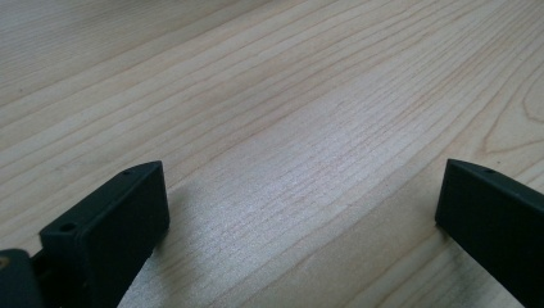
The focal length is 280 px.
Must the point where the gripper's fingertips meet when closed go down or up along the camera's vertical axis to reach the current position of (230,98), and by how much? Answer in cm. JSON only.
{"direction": "up", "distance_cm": 3.7}

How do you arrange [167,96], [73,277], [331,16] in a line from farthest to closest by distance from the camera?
[331,16] → [167,96] → [73,277]

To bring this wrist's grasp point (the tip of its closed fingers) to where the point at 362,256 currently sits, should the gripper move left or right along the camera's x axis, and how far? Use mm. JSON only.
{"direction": "right", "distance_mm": 26}

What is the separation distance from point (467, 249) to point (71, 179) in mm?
158

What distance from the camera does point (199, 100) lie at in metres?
0.145

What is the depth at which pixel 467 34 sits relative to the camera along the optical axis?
0.536 feet

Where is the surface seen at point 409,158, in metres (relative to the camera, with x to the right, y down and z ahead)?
(0.064, 0.002, 0.129)

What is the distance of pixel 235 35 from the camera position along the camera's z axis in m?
0.166

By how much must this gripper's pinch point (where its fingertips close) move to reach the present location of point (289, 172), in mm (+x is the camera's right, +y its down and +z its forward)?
(-2, 1, 14)

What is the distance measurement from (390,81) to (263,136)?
0.075 m

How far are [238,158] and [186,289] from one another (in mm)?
58

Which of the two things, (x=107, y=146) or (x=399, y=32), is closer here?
(x=107, y=146)

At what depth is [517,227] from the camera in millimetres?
66

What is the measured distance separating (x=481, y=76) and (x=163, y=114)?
0.559ft

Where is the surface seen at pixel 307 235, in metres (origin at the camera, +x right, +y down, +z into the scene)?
(0.014, 0.033, 0.115)

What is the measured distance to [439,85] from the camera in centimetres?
14.7

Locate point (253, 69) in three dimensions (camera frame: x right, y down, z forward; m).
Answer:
(-0.010, -0.047, 0.154)

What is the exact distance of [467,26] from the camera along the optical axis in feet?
0.545

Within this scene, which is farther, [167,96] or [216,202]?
[167,96]

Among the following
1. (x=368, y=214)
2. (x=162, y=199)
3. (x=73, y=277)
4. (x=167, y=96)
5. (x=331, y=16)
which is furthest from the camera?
(x=331, y=16)

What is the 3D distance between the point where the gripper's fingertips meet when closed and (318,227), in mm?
25

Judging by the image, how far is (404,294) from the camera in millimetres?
104

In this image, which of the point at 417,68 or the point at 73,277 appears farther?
the point at 417,68

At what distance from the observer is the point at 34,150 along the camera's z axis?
134 millimetres

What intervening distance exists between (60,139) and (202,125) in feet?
0.229

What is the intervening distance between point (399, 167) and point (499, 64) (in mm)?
91

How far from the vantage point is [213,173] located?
127mm
